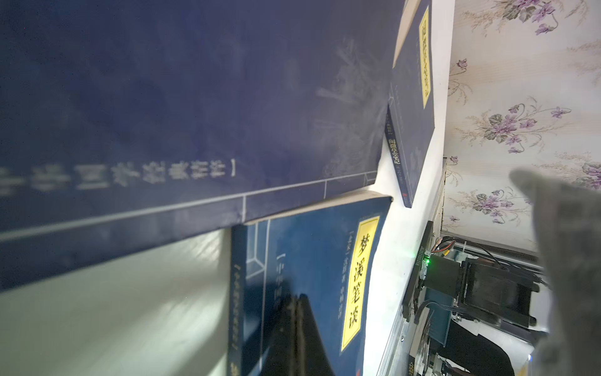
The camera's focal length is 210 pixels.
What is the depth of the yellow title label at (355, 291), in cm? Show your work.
True size ≈ 8.8 cm
Opposite edges: (346, 345), (368, 219)
Size in pixels = √((368 - 346)² + (345 - 219)²) = 128 px
Depth = focal length × true size / size in pixels = 210 × 8.8 / 128 = 14.4 cm
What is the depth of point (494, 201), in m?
0.611
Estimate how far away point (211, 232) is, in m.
0.065
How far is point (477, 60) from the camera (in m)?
0.475
